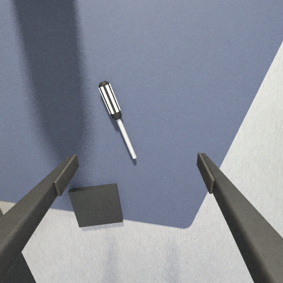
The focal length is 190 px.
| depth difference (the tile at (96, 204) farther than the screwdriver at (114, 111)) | 65 millimeters. |
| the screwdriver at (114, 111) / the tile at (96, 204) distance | 162 millimeters. |
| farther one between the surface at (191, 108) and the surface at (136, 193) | The surface at (136, 193). |
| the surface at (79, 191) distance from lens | 296 millimeters. |
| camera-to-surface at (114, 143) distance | 277 millimeters. |
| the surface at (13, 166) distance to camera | 284 millimeters. |
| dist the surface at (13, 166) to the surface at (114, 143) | 152 millimeters. |
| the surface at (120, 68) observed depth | 236 millimeters. |
